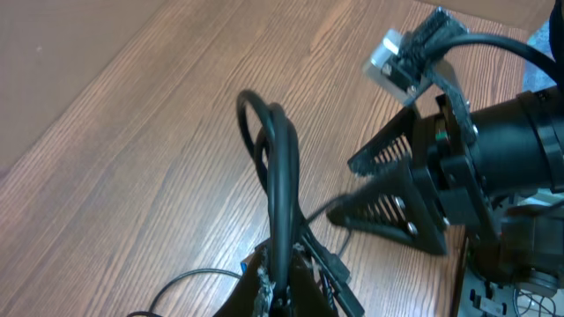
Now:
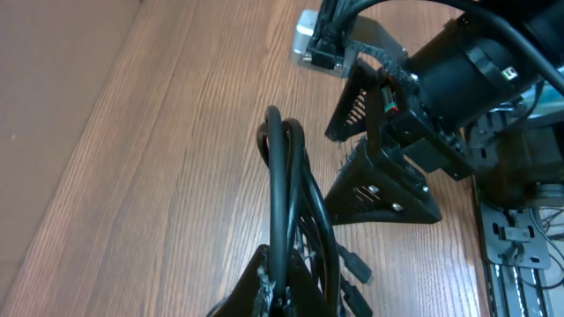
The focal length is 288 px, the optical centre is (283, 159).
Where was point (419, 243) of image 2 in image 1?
[396, 284]
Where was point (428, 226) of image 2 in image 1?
[410, 272]
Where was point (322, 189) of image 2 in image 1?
[321, 203]
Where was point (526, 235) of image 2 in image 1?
[499, 311]
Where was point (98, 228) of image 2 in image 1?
[92, 166]
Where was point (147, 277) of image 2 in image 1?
[125, 230]
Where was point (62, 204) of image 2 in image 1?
[63, 131]
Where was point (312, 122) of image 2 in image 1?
[332, 136]
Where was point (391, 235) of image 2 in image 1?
[372, 268]
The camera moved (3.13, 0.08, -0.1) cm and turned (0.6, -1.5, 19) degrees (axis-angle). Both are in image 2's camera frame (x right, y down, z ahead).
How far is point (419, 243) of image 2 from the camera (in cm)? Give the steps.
In image 1: (396, 284)
Lens distortion: small
Corrected for the turn = (396, 284) rotated by (-0.6, 1.5, -19) degrees = (441, 243)
Disparity in x = 441 - 419 = 22 px
Pixels from centre = 441 - 283 = 158 px
Depth = (focal length · move right - pixels from centre · move ahead) / disparity = (288 · 3.13 - 158 · (-0.1)) / 22 = (901.44 - (-15.8)) / 22 = 917.24 / 22 = 41.7 cm
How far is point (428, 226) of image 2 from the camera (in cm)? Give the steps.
In image 1: (410, 272)
Lens distortion: small
Corrected for the turn = (410, 272) rotated by (-0.6, 1.5, -19) degrees = (450, 227)
Disparity in x = 450 - 428 = 22 px
Pixels from centre = 450 - 283 = 167 px
Depth = (focal length · move right - pixels from centre · move ahead) / disparity = (288 · 3.13 - 167 · (-0.1)) / 22 = (901.44 - (-16.7)) / 22 = 918.14 / 22 = 41.7 cm
